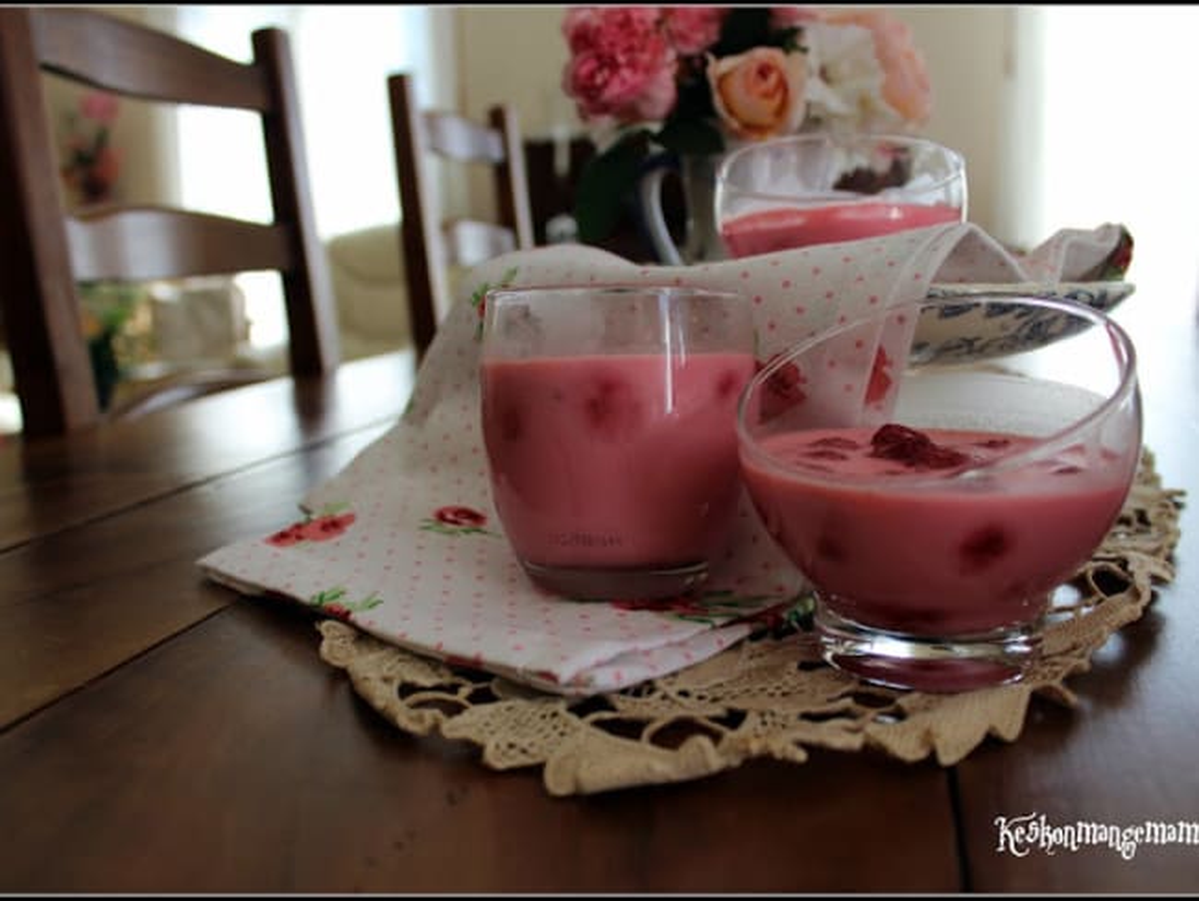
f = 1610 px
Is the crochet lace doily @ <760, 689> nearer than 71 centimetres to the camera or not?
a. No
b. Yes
b
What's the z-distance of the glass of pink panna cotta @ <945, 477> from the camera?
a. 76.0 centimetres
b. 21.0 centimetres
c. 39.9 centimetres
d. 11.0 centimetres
c
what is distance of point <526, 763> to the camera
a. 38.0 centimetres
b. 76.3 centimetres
a
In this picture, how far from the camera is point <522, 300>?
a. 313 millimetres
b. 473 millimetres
b
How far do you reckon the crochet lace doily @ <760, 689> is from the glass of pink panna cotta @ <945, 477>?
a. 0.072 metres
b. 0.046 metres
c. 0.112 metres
a
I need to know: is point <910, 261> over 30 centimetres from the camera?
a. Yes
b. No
a
